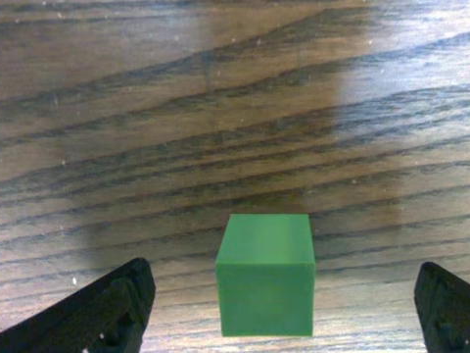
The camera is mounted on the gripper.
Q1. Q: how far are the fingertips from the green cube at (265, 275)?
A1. About 20 millimetres straight-line.

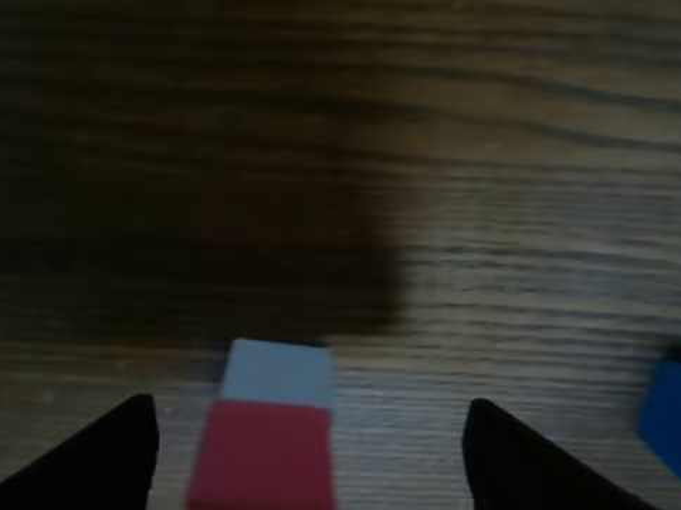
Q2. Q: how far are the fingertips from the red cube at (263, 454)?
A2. About 14 millimetres straight-line.

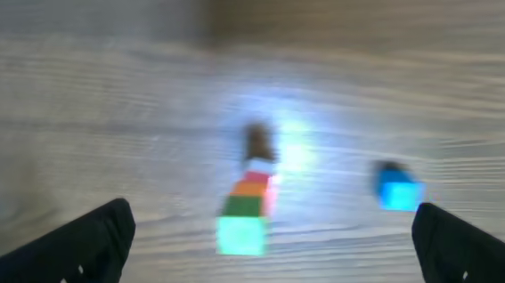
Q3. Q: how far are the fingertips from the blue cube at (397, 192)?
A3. About 177 millimetres straight-line.

